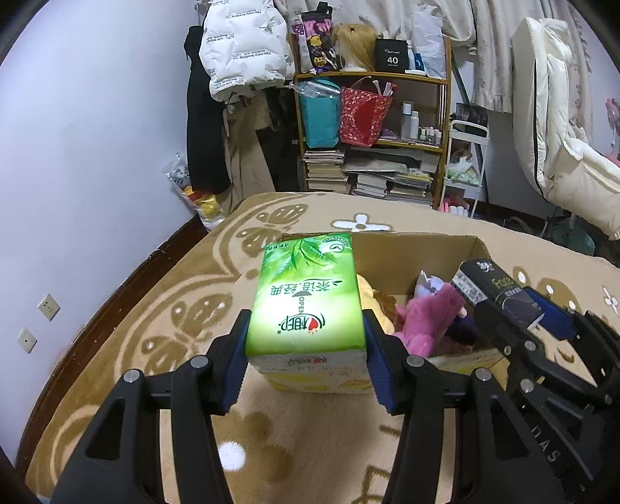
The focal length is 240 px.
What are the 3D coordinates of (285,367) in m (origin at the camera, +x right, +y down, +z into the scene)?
(-0.011, 0.053, 0.100)

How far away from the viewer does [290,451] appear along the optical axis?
18.4cm

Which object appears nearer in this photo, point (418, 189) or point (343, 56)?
point (343, 56)

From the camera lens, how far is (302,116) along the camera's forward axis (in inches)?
38.38

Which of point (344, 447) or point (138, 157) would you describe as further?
point (138, 157)

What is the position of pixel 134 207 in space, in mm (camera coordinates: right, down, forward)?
(-815, -210, 889)

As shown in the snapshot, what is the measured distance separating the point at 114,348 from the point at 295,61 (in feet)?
3.79

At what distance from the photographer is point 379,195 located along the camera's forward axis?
1.16 metres

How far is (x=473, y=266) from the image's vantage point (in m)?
0.13

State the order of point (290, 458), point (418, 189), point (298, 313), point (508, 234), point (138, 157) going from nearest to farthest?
point (298, 313) < point (290, 458) < point (508, 234) < point (138, 157) < point (418, 189)

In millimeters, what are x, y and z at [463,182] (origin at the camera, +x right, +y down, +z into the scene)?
(699, -318, 904)

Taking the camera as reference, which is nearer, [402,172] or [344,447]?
[344,447]

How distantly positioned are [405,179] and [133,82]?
138.3 cm

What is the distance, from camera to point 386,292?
0.32 metres

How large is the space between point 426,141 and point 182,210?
1.31m

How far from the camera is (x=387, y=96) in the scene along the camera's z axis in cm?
79.4

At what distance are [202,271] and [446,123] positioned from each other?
3.481 feet

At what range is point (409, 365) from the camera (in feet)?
0.24

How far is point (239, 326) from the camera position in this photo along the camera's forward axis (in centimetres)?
10.0

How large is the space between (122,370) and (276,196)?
541 millimetres

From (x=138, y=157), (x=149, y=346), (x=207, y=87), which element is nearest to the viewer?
(x=149, y=346)

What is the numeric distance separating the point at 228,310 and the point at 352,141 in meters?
0.90

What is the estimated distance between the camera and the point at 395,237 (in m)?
0.26
